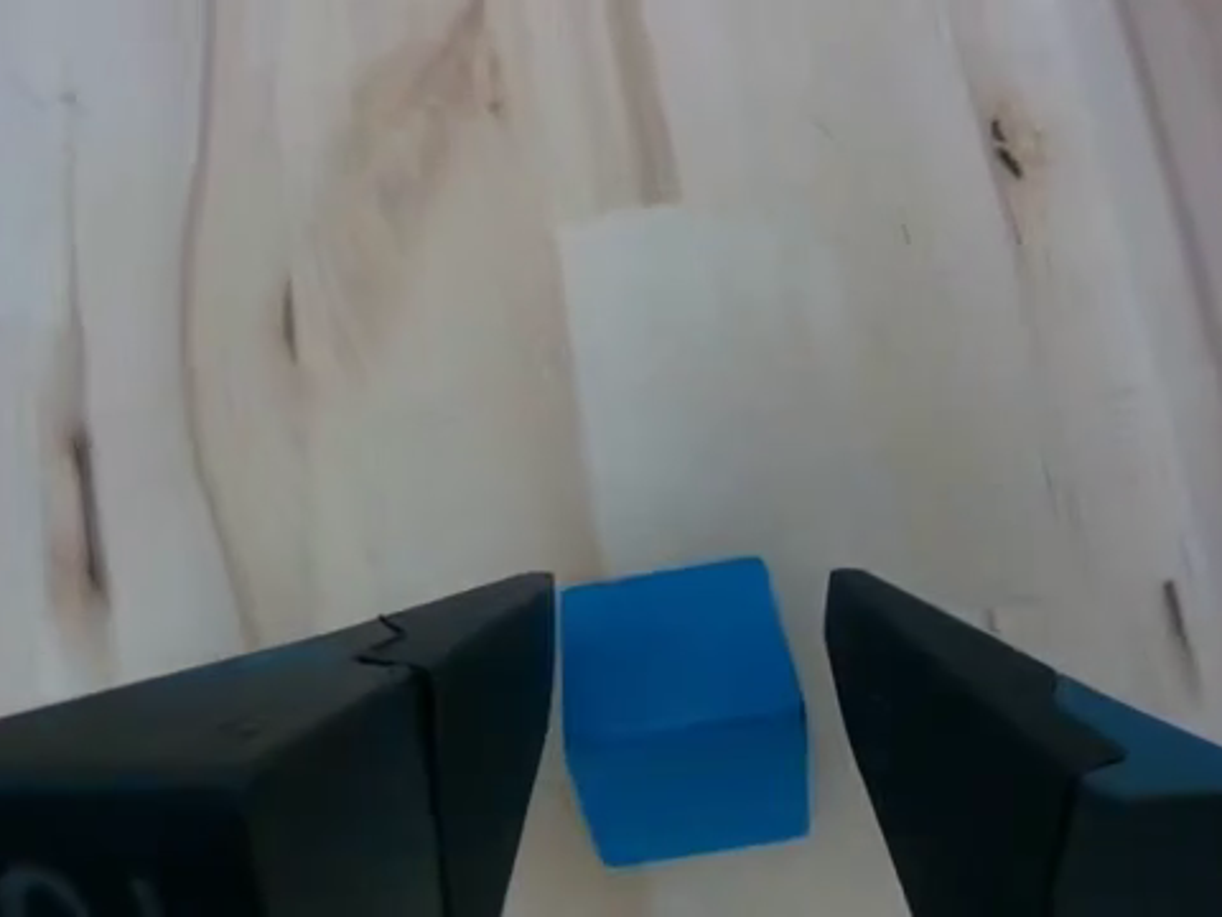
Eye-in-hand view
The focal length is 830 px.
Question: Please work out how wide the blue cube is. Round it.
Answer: Maybe 0.03 m.

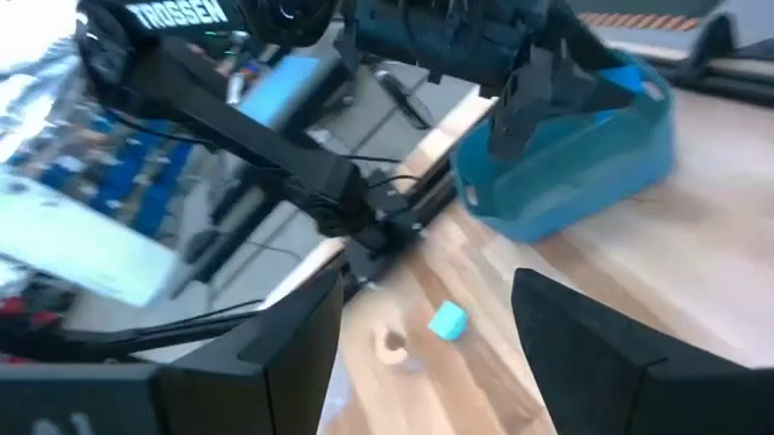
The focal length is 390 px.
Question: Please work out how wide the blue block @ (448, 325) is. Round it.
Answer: Maybe 0.03 m.

